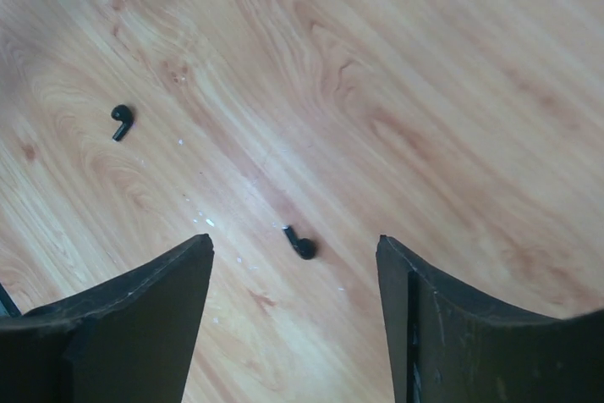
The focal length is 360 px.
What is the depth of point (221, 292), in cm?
29.2
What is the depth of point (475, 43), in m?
0.240
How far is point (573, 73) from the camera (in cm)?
22.6
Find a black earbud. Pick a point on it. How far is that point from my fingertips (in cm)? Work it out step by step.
Where the fingertips would meet: at (289, 245), depth ≈ 14.9 cm
Black earbud: at (122, 114), depth ≈ 30.0 cm
Ahead = object depth - fingertip depth = 30.0 - 14.9 = 15.1 cm
Right of the fingertips ≈ -14.5 cm
Down from the fingertips ≈ -9.0 cm
Distance = √(ahead² + right² + down²) = √(15.1² + (-14.5)² + (-9.0)²) = 22.8 cm
